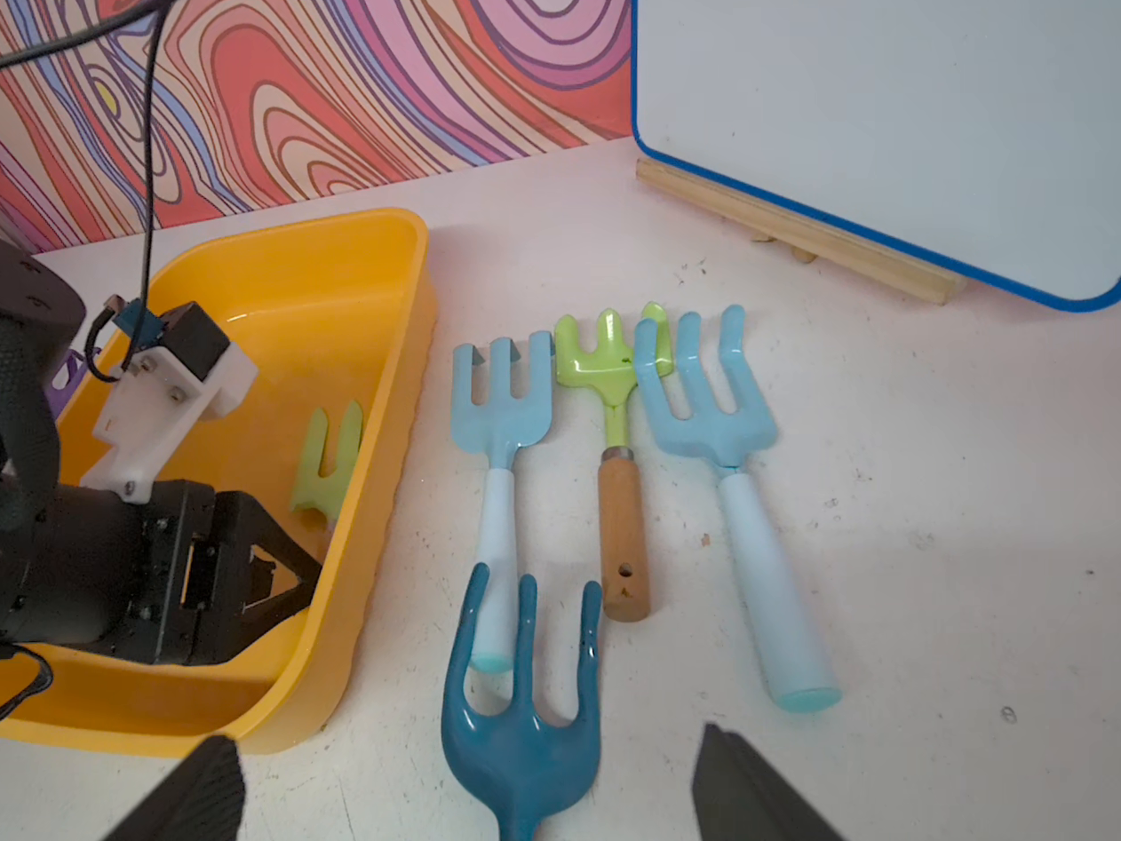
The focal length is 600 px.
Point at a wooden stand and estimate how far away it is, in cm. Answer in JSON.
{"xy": [923, 281], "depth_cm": 31.3}
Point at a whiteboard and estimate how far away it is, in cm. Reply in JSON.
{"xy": [981, 77], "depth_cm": 26.1}
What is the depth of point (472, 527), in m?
0.353
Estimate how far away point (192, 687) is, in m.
0.340
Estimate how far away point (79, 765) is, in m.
0.335
